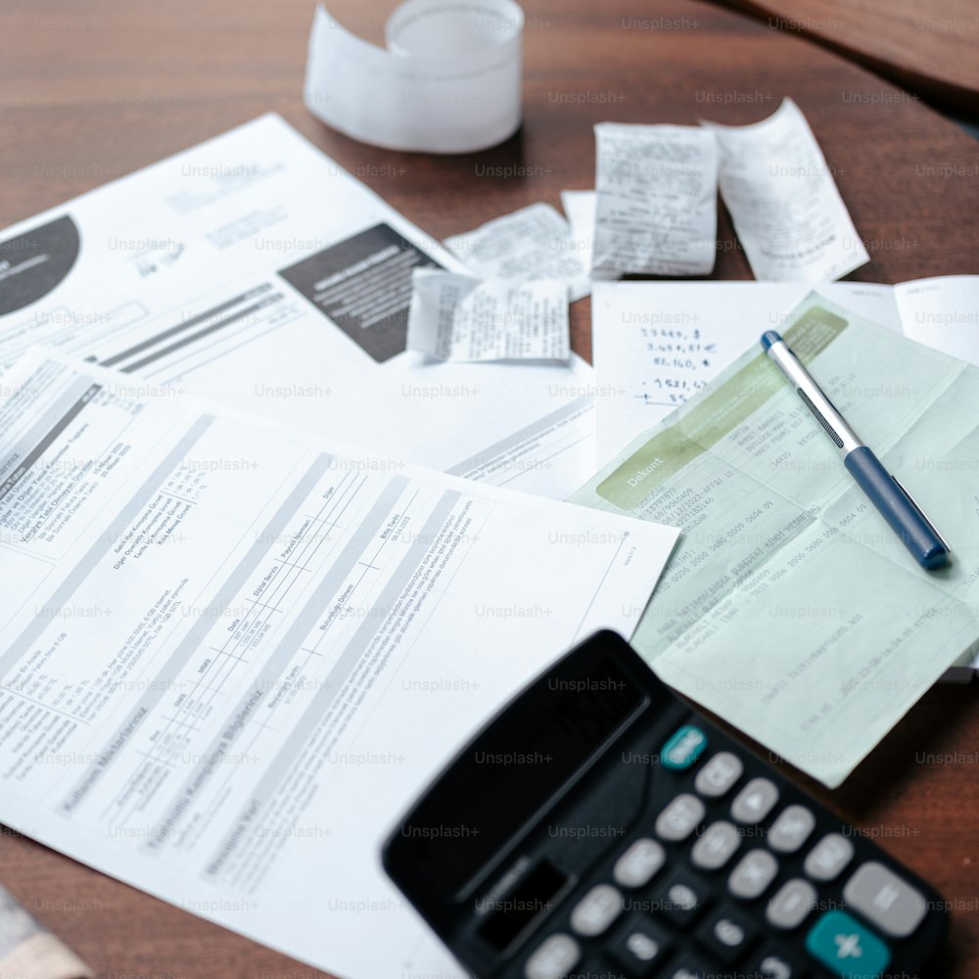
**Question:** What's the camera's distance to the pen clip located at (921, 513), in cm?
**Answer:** Approximately 61.9 cm.

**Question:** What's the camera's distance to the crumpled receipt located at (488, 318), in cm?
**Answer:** Approximately 72.8 cm.

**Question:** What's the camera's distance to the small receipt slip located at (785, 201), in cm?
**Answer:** Approximately 76.3 cm.

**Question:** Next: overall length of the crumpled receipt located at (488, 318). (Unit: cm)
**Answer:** Looks like 7.2 cm.

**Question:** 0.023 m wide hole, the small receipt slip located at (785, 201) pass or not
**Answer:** Nope

